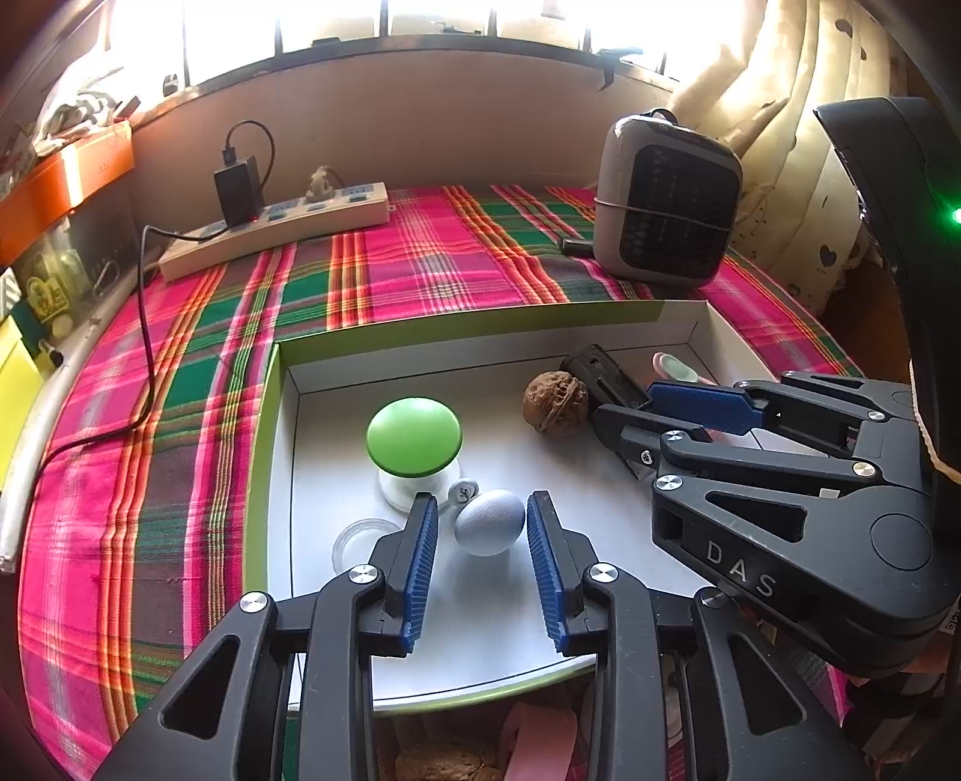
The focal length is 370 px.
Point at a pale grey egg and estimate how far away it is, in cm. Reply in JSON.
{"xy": [490, 521], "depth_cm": 11.3}
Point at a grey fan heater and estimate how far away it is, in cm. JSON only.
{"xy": [670, 202], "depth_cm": 20.9}
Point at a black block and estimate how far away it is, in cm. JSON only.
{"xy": [601, 376], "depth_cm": 16.2}
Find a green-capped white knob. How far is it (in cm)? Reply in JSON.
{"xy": [413, 437], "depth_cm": 12.3}
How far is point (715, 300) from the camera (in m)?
0.267
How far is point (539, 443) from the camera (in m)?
0.161
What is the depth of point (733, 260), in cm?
34.8
